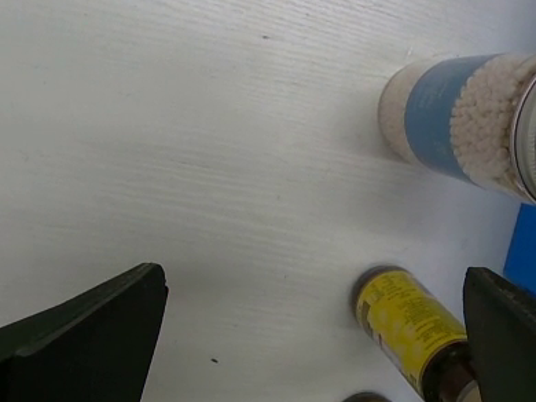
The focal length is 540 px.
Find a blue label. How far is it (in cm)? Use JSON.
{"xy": [433, 95], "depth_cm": 24.1}
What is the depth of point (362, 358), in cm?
34.0
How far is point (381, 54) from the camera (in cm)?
30.0
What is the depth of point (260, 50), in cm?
28.4
